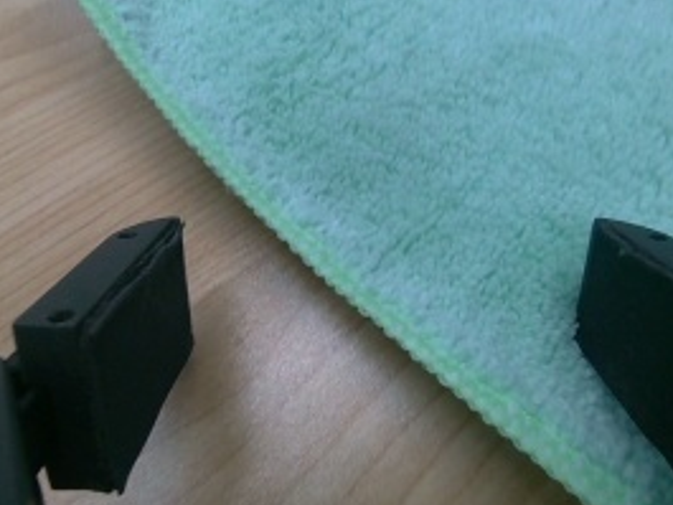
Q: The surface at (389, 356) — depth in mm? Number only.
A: 101
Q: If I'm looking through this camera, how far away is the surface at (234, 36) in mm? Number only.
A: 124
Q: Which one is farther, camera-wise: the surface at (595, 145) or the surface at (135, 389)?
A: surface at (595, 145)
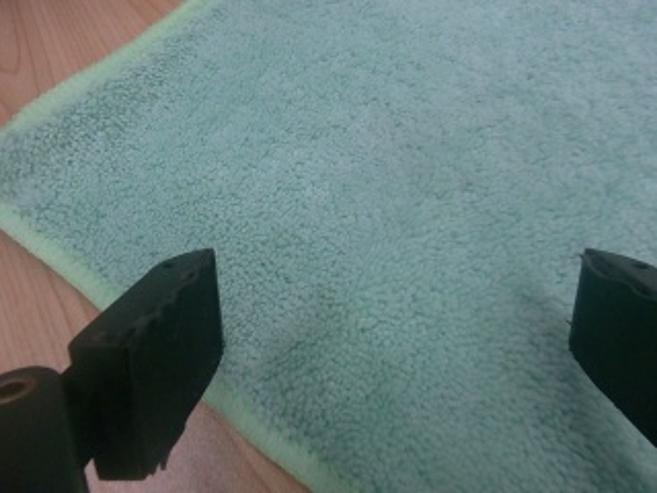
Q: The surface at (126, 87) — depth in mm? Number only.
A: 164
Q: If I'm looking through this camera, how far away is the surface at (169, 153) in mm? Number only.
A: 145
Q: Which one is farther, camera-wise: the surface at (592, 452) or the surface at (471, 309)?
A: surface at (471, 309)
